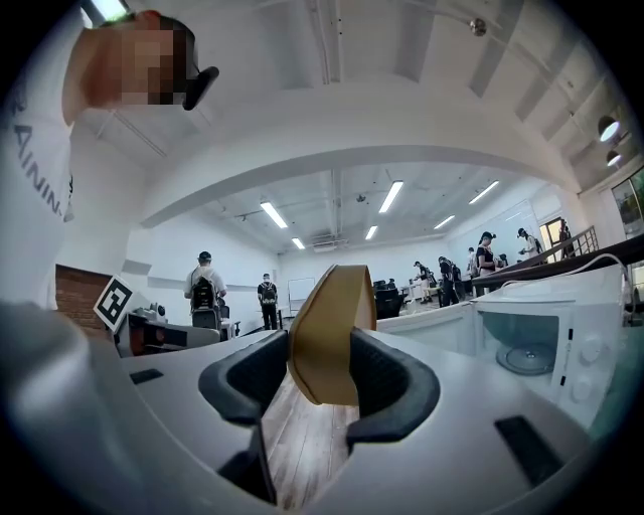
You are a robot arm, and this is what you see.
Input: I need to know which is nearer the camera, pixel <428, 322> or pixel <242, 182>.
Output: Pixel <428, 322>.
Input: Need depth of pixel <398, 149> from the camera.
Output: Approx. 1.014 m.
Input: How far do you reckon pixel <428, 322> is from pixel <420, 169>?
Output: Approx. 3.906 m.
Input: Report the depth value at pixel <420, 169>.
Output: Approx. 2.909 m.
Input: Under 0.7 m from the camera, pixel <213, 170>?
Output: No.
